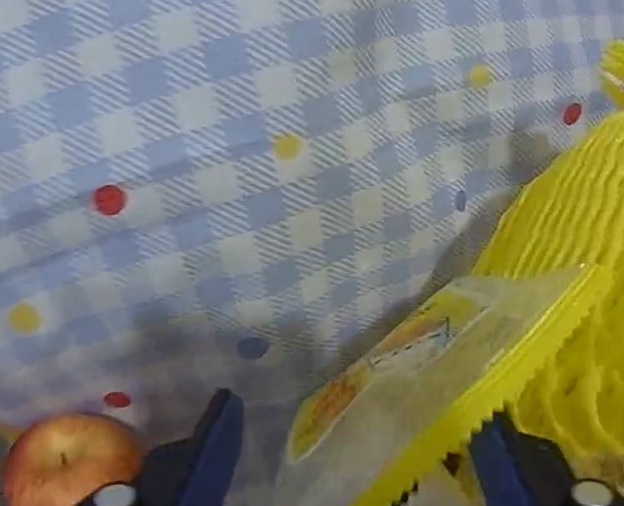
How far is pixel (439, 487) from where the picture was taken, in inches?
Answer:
Approx. 4.6 in.
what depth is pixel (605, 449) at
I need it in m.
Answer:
Approx. 0.098 m.
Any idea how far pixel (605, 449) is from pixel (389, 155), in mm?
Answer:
Approx. 159 mm.
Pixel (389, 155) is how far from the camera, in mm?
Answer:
Approx. 225 mm.
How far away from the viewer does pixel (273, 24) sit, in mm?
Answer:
Approx. 179 mm.
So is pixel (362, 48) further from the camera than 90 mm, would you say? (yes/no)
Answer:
Yes.
